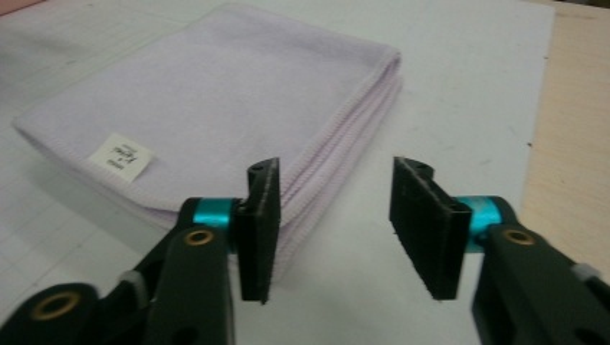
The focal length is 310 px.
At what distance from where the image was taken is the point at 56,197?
0.188 metres

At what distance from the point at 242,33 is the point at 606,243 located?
274 mm

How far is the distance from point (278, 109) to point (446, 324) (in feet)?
0.467

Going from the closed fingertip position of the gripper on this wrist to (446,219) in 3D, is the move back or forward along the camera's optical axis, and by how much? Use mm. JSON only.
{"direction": "back", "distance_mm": 43}

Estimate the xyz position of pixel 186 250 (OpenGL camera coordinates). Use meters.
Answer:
(-0.024, -0.016, -0.063)

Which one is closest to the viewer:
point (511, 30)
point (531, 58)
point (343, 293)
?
point (343, 293)

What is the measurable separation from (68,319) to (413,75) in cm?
27.0

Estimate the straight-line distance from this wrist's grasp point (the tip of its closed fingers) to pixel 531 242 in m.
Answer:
0.062

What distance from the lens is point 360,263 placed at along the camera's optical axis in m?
0.156

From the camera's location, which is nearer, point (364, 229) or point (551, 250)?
point (551, 250)

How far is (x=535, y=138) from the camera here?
0.237 metres

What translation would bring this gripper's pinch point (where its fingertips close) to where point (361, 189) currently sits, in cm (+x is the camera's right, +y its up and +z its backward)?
(2.5, -0.4, -7.4)

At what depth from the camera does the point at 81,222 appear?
176mm

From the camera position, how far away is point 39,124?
0.550ft

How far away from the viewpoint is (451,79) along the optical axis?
0.842 feet

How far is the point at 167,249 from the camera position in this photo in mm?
69

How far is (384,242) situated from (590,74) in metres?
0.291

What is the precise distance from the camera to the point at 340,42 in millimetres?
222

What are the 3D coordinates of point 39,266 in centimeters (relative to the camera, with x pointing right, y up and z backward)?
(-13.6, -4.9, -15.9)

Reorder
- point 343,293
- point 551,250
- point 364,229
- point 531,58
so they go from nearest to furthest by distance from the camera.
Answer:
point 551,250 → point 343,293 → point 364,229 → point 531,58

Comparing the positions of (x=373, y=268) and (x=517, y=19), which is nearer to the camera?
(x=373, y=268)

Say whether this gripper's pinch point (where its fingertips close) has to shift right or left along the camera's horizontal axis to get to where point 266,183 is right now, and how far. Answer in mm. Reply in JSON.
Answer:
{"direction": "left", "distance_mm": 19}

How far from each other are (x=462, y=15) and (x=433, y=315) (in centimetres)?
32.5

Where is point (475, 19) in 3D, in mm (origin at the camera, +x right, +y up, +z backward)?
(180, 161, -328)

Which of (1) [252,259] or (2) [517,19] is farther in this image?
(2) [517,19]

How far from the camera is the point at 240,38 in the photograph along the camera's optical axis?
0.239m

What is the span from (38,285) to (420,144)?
0.750 feet
